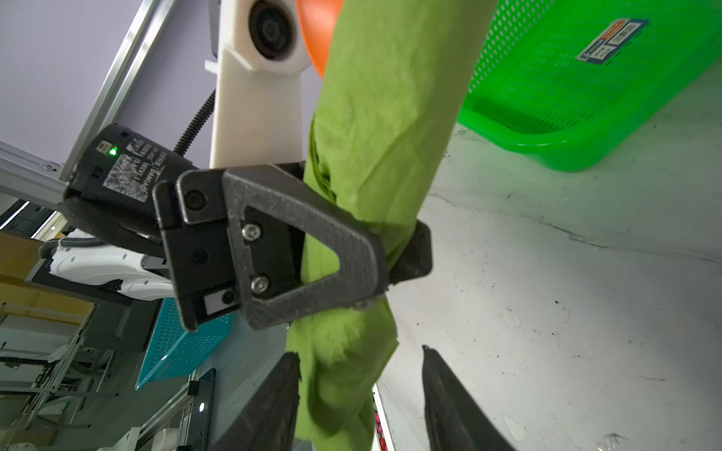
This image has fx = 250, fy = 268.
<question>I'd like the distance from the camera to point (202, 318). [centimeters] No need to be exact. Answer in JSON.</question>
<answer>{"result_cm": 12}</answer>
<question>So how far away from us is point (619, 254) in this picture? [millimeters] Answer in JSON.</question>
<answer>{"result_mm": 219}</answer>
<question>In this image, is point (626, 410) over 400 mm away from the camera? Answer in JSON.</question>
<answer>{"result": false}</answer>
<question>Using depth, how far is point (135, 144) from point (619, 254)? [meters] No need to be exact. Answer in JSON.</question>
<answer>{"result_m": 0.38}</answer>
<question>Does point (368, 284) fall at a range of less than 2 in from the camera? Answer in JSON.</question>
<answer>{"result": false}</answer>
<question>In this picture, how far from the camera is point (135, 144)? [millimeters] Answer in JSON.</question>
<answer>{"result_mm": 156}</answer>
